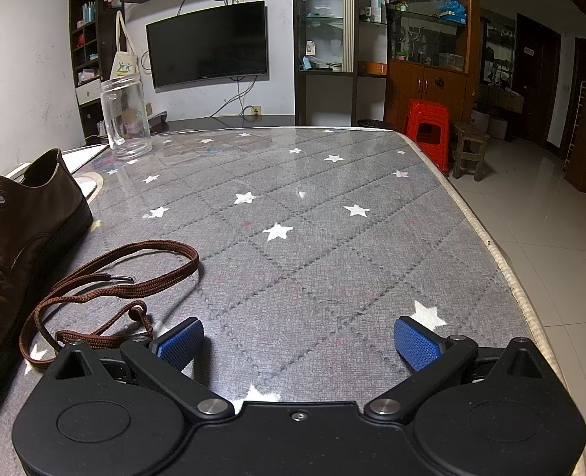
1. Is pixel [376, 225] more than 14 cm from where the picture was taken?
Yes.
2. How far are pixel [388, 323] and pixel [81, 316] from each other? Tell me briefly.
Somewhere around 20.0 cm.
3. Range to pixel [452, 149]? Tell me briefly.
Maybe 194.5 cm.
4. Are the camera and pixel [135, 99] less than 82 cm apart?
Yes.
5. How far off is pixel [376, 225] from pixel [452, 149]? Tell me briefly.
Around 217.1 cm, point to point.
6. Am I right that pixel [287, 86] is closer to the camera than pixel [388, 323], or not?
No.
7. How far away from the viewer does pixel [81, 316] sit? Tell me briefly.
Estimated at 15.7 cm.
